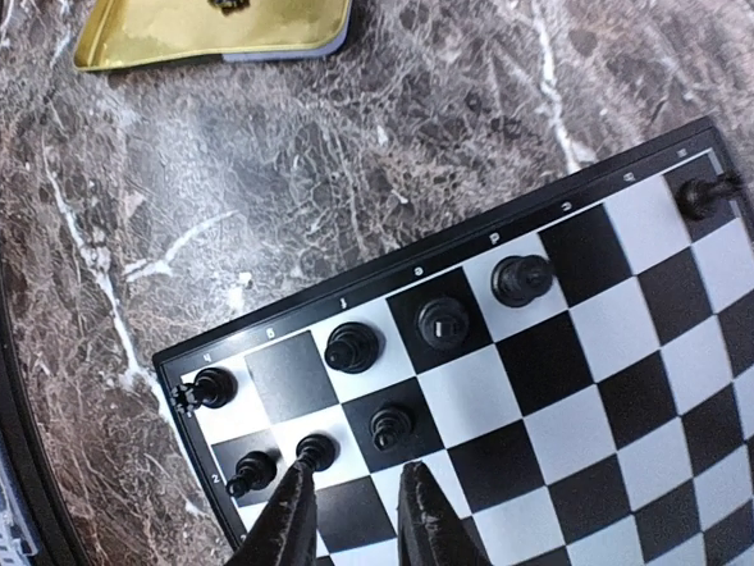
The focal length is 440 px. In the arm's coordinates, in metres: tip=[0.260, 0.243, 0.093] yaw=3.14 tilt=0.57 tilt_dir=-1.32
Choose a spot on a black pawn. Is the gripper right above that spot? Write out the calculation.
Black pawn: pixel (351, 351)
Going straight down, the gripper lands at: (381, 426)
Offset right in the image ≈ -0.011 m
Offset up in the image ≈ 0.026 m
Image right, in the arm's axes = (cos(yaw), sin(yaw)) = (cos(3.14), sin(3.14)) = (-1.000, 0.002)
Image up, in the arm's axes = (-sin(yaw), cos(yaw)) = (-0.002, -1.000)
Move = offset right × image right + offset up × image up = -0.011 × (-1.000, 0.002) + 0.026 × (-0.002, -1.000) = (0.011, -0.026) m
Goal = tip + move = (0.260, 0.243) + (0.011, -0.026) = (0.271, 0.217) m
Distance to move = √(0.011² + (-0.026)²) = 0.028 m
Lined up (within 0.02 m)? 0.028 ≥ 0.02, so no
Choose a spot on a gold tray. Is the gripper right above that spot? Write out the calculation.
Gold tray: pixel (152, 16)
Going straight down, the gripper lands at: (381, 426)
Offset right in the image ≈ -0.138 m
Offset up in the image ≈ 0.214 m
Image right, in the arm's axes = (cos(yaw), sin(yaw)) = (cos(3.14), sin(3.14)) = (-1.000, 0.002)
Image up, in the arm's axes = (-sin(yaw), cos(yaw)) = (-0.002, -1.000)
Move = offset right × image right + offset up × image up = -0.138 × (-1.000, 0.002) + 0.214 × (-0.002, -1.000) = (0.138, -0.214) m
Goal = tip + move = (0.260, 0.243) + (0.138, -0.214) = (0.398, 0.029) m
Distance to move = √(0.138² + (-0.214)²) = 0.255 m
Lined up (within 0.02 m)? 0.255 ≥ 0.02, so no
